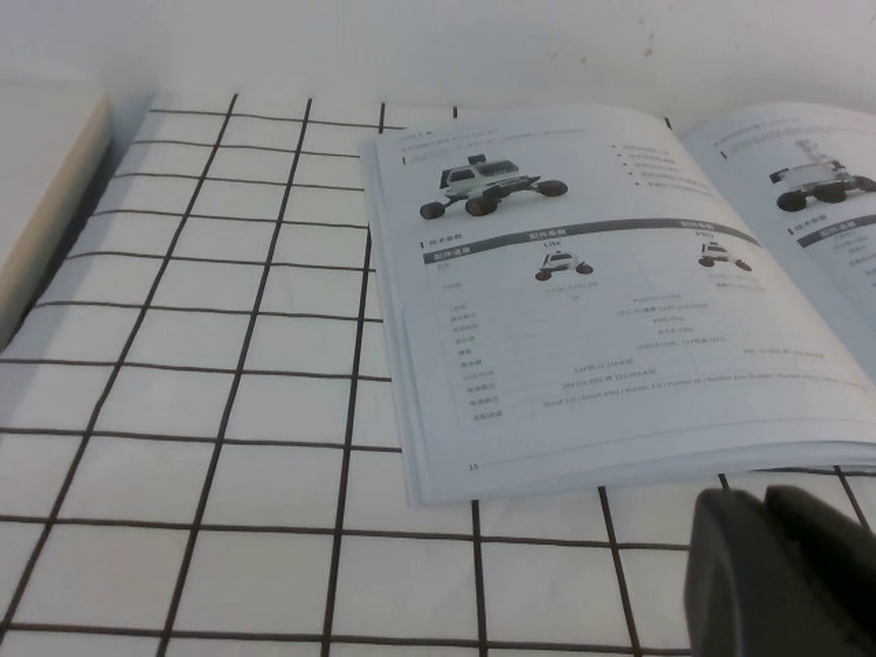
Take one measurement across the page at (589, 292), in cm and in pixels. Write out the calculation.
Real size ≈ 19.8 cm
Opposite edges: (386, 318), (779, 268)
Size in the image = √((779 - 386)² + (318 - 268)²) = 396 px
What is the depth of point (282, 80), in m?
0.55
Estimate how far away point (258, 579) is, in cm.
26.6
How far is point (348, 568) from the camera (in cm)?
27.2
